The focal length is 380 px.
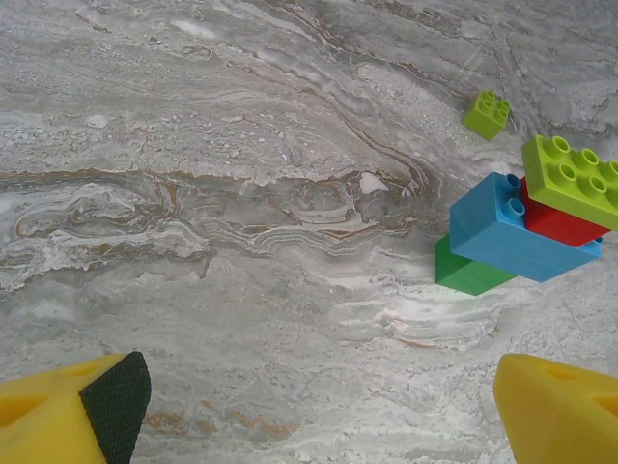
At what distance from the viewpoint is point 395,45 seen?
362mm

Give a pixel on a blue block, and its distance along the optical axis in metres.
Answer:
(512,237), 0.191 metres

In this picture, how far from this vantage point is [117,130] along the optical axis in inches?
8.92

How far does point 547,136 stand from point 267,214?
12.10 inches

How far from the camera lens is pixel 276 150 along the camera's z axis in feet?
0.845

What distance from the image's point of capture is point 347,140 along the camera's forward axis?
28.3cm

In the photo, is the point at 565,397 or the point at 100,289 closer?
the point at 565,397

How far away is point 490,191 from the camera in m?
0.192

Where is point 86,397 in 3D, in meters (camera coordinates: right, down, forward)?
(-0.043, 0.031, 0.071)

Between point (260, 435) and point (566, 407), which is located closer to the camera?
point (566, 407)

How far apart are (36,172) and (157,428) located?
5.77 inches

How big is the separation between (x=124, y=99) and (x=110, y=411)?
21.5 cm

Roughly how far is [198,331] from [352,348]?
83 millimetres

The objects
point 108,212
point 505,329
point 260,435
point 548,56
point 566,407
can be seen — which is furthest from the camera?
point 548,56

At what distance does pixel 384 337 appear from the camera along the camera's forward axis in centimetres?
21.9

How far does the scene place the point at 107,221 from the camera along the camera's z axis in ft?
0.654

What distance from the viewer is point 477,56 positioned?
1.320ft

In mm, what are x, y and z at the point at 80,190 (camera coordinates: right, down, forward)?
(-126, -22, 203)
